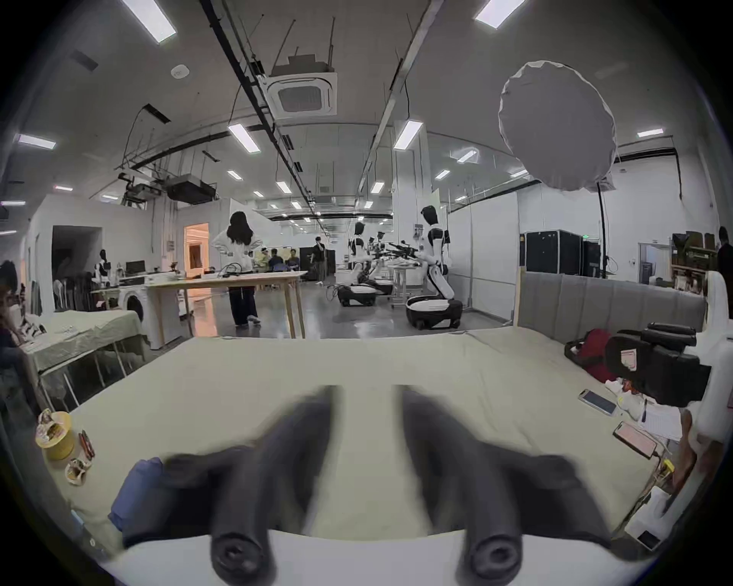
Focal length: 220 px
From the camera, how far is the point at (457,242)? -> Estimated at 3.698 m.
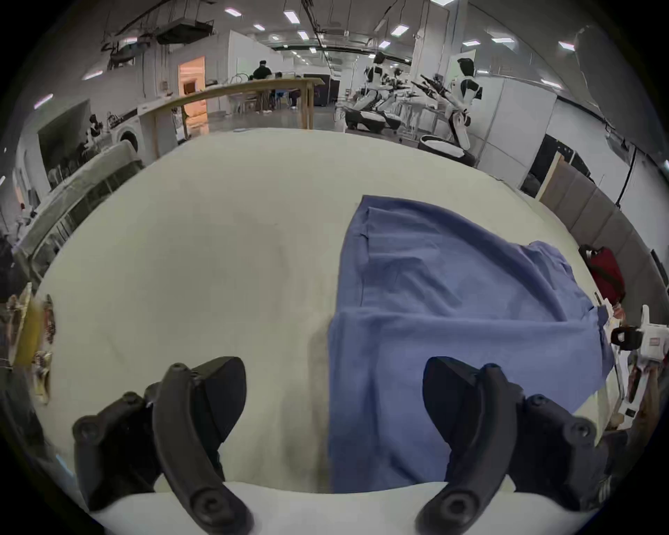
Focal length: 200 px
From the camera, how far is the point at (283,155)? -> Estimated at 0.461 m.
